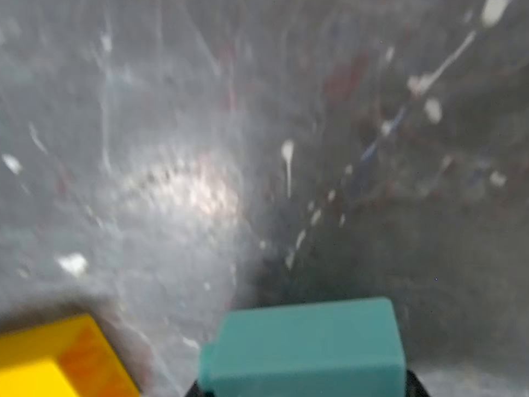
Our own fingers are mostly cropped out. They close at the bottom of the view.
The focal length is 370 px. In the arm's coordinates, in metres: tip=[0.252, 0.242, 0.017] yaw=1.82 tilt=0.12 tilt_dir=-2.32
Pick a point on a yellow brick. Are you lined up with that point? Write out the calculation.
Yellow brick: at (36, 387)
Where the gripper would land: (316, 385)
Offset right in the image ~ -0.071 m
Offset up in the image ~ 0.001 m
Image right, in the arm's axes = (cos(yaw), sin(yaw)) = (cos(1.82), sin(1.82)) = (-0.247, 0.969)
Image up, in the arm's axes = (-sin(yaw), cos(yaw)) = (-0.969, -0.247)
Move = offset right * image right + offset up * image up = -0.071 * (-0.247, 0.969) + 0.001 * (-0.969, -0.247) = (0.017, -0.069) m
New position = tip + move = (0.252, 0.242) + (0.017, -0.069) = (0.269, 0.173) m
Length of the move = sqrt(0.017**2 + (-0.069)**2) = 0.071 m
Lined up (within 0.02 m)? 0.071 >= 0.02, so no
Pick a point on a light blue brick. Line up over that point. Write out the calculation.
Light blue brick: at (307, 359)
Where the gripper would land: (316, 385)
Offset right in the image ~ -0.001 m
Offset up in the image ~ 0.020 m
Image right, in the arm's axes = (cos(yaw), sin(yaw)) = (cos(1.82), sin(1.82)) = (-0.247, 0.969)
Image up, in the arm's axes = (-sin(yaw), cos(yaw)) = (-0.969, -0.247)
Move = offset right * image right + offset up * image up = -0.001 * (-0.247, 0.969) + 0.020 * (-0.969, -0.247) = (-0.019, -0.006) m
New position = tip + move = (0.252, 0.242) + (-0.019, -0.006) = (0.233, 0.236) m
Length of the move = sqrt((-0.019)**2 + (-0.006)**2) = 0.01992 m
Already lined up (within 0.02 m)? 0.01992 < 0.02, so yes
